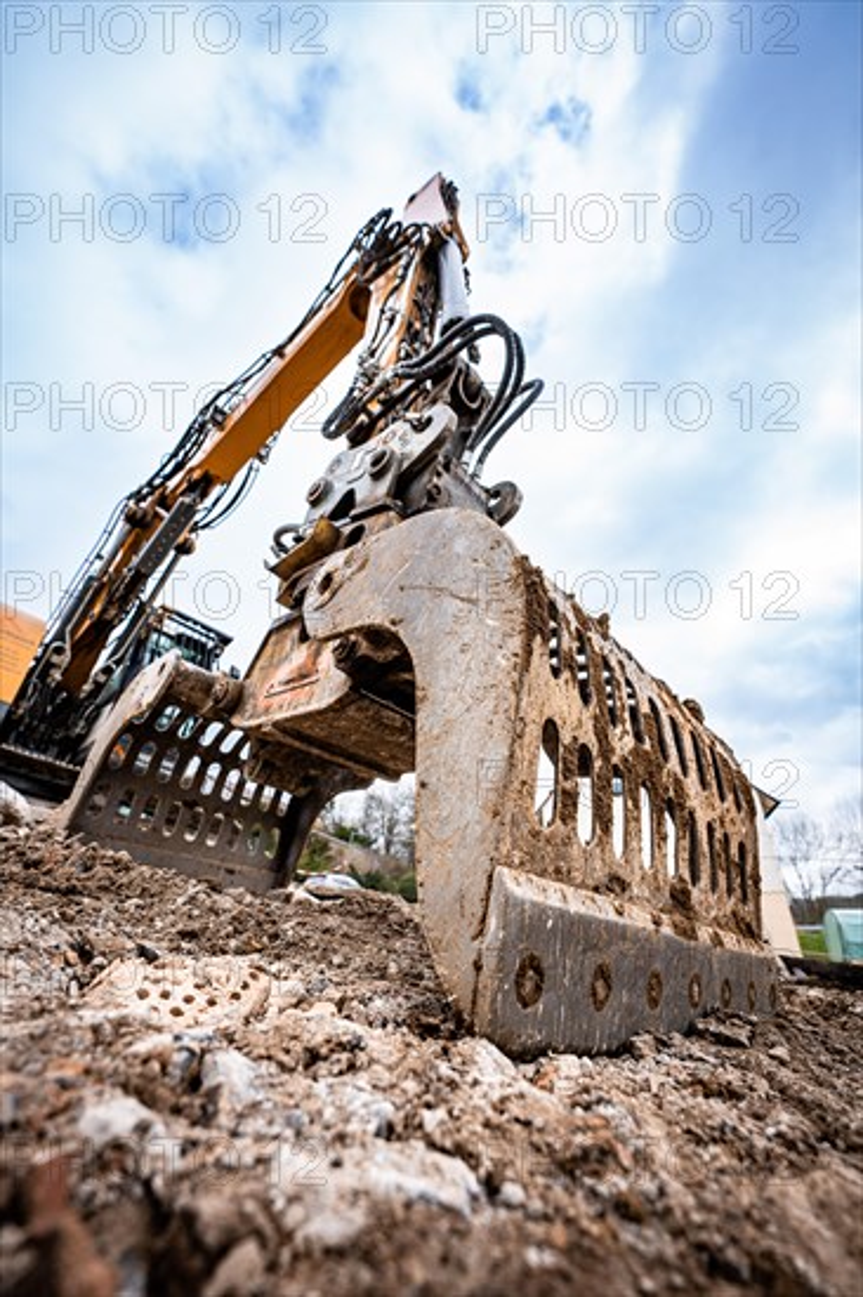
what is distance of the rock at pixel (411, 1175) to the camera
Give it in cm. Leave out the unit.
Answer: 59.8
